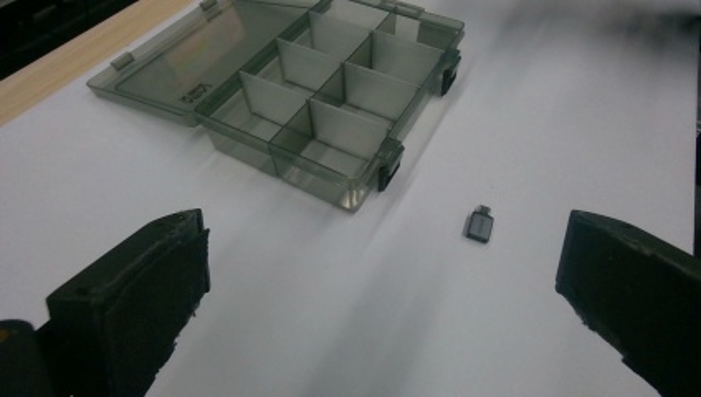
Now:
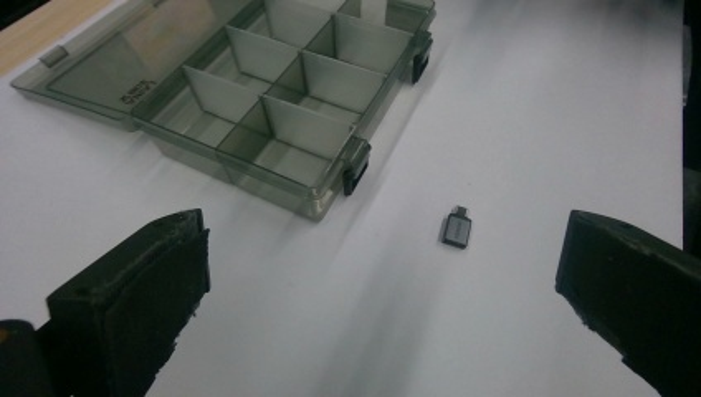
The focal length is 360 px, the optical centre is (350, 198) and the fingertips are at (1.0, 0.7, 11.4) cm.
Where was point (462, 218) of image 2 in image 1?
[484, 216]
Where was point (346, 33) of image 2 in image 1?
[382, 49]
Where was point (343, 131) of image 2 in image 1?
[380, 133]
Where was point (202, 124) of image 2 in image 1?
[250, 124]
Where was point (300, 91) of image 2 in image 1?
[338, 99]
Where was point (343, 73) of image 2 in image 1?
[379, 83]
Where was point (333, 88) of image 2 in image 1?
[369, 96]
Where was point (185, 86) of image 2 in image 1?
[238, 90]
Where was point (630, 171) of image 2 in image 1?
[643, 179]
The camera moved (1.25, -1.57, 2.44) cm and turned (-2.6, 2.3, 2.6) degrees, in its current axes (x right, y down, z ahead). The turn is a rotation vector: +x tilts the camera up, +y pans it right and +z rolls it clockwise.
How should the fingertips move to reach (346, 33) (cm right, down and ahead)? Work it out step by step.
Match in image 1: (382, 49)
Lens distortion: small
Without the rotation = (382, 49) rotated by (2.6, -2.3, -2.6) degrees = (361, 29)
Shift in x = 361 - 346 = 15 px
Pixels from centre = 361 - 350 = 11 px
Depth = (focal length * move right - pixels from centre * move ahead) / shift = (360 * 1.25 - 11 * 2.44) / 15 = (450 - 26.84) / 15 = 423.16 / 15 = 28.2 cm
Right of the camera = (x - centre x) * depth / focal length = (346 - 350) * 28.2 / 360 = -0.3 cm
Down from the camera = (y - centre y) * depth / focal length = (33 - 198) * 28.2 / 360 = -12.9 cm
From the fingertips = (right, down, depth) - fingertips = (-0.3, -12.9, 28.2) - (1.0, 0.7, 11.4) = (-1.3, -13.6, 16.8) cm
If I closed now, would that point be between the fingertips? no
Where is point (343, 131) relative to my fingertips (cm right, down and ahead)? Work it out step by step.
Match in image 1: (380, 133)
Lens distortion: small, but there's too little parallax to triangulate reliably
Depth by eye ~ 21.5 cm
Right of the camera = (x - centre x) * depth / focal length = (343 - 350) * 21.5 / 360 = -0.4 cm
Down from the camera = (y - centre y) * depth / focal length = (131 - 198) * 21.5 / 360 = -4.0 cm
From the fingertips = (right, down, depth) - fingertips = (-0.4, -4.0, 21.5) - (1.0, 0.7, 11.4) = (-1.4, -4.7, 10.1) cm
If I closed now, would that point be between the fingertips? no
